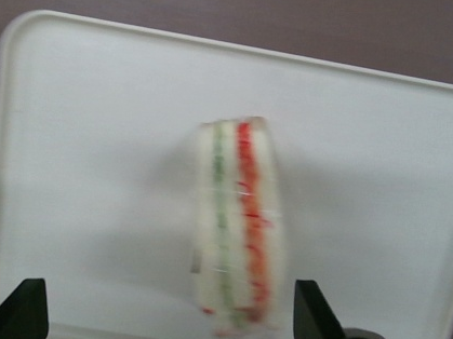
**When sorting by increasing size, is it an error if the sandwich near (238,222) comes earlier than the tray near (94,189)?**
No.

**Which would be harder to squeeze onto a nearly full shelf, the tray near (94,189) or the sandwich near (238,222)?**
The tray.

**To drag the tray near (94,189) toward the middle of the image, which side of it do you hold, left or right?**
Right.

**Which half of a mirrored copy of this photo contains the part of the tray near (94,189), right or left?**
Right.

